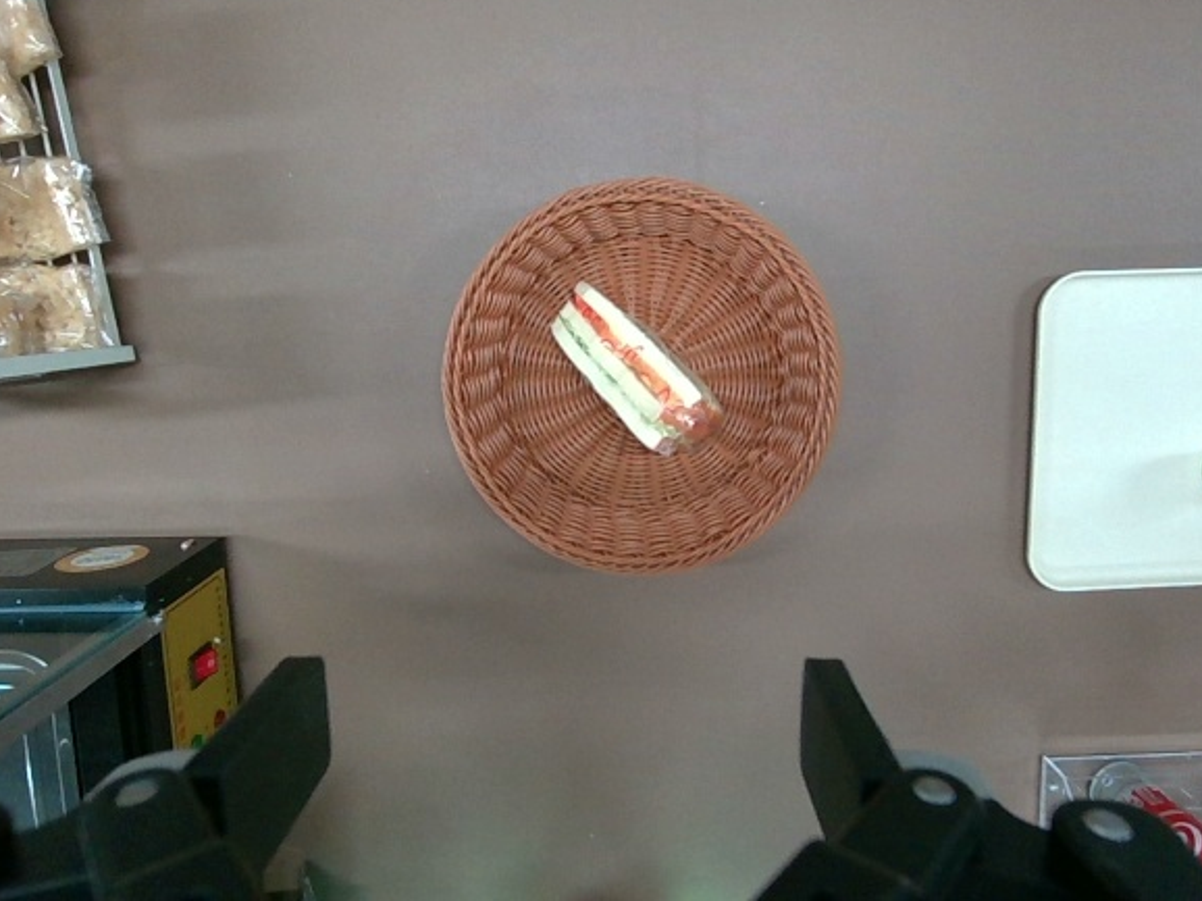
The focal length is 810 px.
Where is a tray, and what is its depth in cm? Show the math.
Location: (1136, 423)
Edges: (1158, 271), (1158, 585)
Apparent span = 585 - 271 = 314 px
Actual span ≈ 25.4 cm
Distance from the camera = focal length × actual span / apparent span = 810 × 25.4 / 314 = 65.5 cm
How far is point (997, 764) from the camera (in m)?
0.71
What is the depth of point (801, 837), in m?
0.73
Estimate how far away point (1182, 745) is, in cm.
68.1
